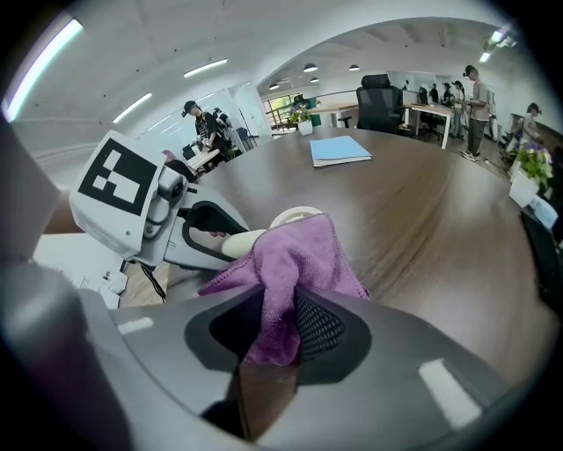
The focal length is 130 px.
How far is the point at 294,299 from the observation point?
0.100 meters

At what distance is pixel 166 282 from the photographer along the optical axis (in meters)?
0.193

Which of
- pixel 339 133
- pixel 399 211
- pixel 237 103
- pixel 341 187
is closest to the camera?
pixel 399 211

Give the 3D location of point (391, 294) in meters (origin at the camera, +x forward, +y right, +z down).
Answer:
(0.099, 0.109, 0.075)

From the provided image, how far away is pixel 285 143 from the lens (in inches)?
23.10

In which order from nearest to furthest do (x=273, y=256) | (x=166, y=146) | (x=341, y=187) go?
(x=273, y=256) < (x=341, y=187) < (x=166, y=146)

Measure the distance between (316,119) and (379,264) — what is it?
12.464 feet

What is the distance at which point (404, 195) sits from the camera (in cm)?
17.4

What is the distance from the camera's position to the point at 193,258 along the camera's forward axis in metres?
0.123

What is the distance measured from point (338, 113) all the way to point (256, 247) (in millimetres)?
2191

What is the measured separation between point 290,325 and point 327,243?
0.081m

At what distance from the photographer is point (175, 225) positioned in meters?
0.118

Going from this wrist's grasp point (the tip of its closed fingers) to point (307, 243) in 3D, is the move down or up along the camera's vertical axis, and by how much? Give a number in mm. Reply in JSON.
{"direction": "up", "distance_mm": 31}

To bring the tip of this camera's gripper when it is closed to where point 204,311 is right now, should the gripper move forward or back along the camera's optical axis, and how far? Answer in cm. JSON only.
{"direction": "back", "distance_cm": 4.8}

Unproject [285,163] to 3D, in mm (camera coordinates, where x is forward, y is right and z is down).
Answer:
(397, 11, -175)

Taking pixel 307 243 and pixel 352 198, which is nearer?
pixel 307 243

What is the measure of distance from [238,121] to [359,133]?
5220 mm

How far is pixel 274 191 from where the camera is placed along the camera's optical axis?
0.294 meters

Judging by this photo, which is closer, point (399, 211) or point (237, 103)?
point (399, 211)

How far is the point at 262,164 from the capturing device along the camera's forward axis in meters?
0.457

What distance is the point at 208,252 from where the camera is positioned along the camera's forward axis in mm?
140

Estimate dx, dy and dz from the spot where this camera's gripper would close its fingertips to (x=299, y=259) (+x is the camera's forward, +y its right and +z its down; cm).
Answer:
(0.5, 2.2, -1.8)

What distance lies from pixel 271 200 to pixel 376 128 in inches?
67.92

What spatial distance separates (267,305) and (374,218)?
0.572 feet

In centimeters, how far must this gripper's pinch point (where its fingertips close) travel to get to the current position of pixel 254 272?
1.9

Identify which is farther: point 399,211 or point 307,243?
point 399,211

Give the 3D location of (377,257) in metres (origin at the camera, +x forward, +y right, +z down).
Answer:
(0.131, 0.110, 0.044)
